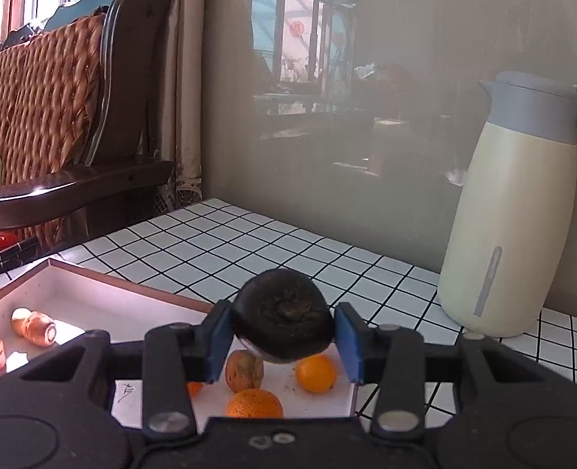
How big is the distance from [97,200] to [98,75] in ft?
0.750

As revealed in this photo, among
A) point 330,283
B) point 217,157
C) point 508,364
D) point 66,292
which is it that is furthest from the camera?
point 217,157

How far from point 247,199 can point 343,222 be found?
197 millimetres

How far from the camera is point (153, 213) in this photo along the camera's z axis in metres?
0.731

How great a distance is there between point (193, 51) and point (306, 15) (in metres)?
0.226

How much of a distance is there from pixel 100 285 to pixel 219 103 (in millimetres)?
447

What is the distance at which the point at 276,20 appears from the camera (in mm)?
572

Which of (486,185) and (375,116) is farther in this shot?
(375,116)

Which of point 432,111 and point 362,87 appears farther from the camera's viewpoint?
point 362,87

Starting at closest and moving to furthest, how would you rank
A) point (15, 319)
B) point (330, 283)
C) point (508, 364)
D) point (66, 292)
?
point (508, 364) < point (15, 319) < point (66, 292) < point (330, 283)

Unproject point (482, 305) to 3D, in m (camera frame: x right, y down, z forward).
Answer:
(0.203, 0.076, 0.369)

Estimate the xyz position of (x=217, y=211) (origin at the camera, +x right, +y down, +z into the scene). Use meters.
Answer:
(-0.121, -0.039, 0.660)

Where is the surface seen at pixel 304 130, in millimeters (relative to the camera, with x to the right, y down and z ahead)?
(26, -165, 606)

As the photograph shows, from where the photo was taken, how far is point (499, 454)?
4.6 centimetres

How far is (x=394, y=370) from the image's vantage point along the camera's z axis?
0.076 metres

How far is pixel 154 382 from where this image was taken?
0.228ft

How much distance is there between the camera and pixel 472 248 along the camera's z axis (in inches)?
14.56

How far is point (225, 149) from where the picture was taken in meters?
0.711

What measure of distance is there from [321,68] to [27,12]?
1.831m

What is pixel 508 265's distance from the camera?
13.56 inches

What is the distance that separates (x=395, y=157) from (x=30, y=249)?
68.5 centimetres

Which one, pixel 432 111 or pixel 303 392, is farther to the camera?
pixel 432 111

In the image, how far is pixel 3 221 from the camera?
44.0 cm
